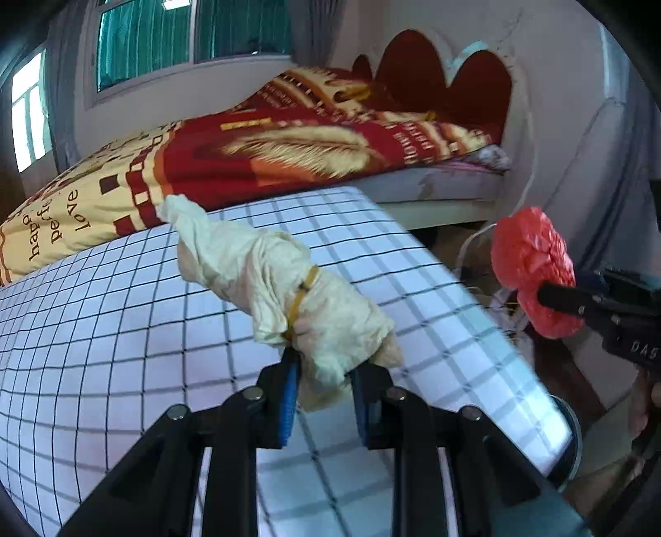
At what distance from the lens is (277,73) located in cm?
133.1

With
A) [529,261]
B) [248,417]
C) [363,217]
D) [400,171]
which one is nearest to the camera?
[248,417]

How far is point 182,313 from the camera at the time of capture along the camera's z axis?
237mm

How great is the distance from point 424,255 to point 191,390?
1.009 ft

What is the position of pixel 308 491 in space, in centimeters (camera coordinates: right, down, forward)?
(-1.0, 14.0, 12.5)

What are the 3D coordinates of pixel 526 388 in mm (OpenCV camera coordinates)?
(195, 103, 166)

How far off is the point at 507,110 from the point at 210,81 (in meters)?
1.741

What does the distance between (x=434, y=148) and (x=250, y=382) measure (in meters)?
0.654

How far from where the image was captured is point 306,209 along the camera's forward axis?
397mm

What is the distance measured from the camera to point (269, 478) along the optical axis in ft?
0.428

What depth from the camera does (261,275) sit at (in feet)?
0.296

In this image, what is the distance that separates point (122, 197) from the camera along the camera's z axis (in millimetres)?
340

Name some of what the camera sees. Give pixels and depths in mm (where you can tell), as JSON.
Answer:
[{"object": "crumpled cream paper wrapper", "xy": [285, 284], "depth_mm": 92}, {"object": "checked tablecloth", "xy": [102, 330]}, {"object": "red bag", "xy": [533, 269], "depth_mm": 124}]

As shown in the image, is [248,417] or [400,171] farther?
[400,171]

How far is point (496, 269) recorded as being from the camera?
0.145 metres

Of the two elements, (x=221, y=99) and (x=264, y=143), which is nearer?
(x=264, y=143)

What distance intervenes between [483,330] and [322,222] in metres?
0.265

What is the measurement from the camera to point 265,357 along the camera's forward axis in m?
0.205
